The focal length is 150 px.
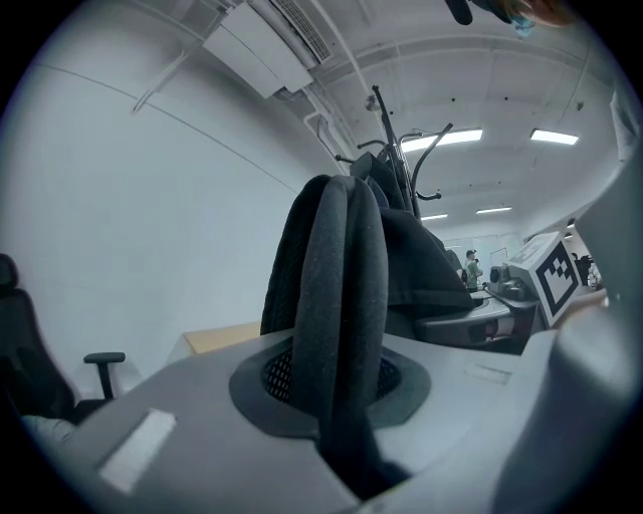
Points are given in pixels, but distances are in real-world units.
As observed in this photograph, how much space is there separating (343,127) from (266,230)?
1814mm

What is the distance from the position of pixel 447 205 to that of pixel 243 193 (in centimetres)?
554.3

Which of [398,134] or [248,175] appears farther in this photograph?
[398,134]

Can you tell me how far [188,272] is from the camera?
0.745 m

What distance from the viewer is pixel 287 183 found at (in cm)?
159.9

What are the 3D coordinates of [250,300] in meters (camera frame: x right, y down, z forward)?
(-0.578, 0.381, 1.118)

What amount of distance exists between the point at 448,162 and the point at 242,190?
4.045 meters

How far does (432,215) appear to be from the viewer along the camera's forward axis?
4.163 meters

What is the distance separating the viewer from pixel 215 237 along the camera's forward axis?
919 mm

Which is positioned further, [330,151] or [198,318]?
[330,151]

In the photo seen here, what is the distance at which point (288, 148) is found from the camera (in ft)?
5.352

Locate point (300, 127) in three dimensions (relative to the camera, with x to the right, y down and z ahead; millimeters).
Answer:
(-324, -1840, 1844)

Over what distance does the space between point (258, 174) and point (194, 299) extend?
1160mm

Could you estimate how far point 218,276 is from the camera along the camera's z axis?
0.917m

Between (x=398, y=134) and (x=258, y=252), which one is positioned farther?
(x=398, y=134)

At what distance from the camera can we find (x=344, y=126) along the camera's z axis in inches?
69.75

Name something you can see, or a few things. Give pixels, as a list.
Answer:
- padded black shoulder strap (337, 300)

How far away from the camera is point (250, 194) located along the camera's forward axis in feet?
3.880
